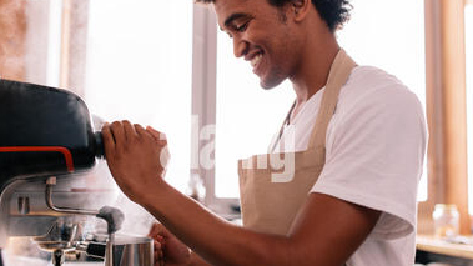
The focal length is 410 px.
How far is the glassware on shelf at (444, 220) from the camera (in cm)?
209.2
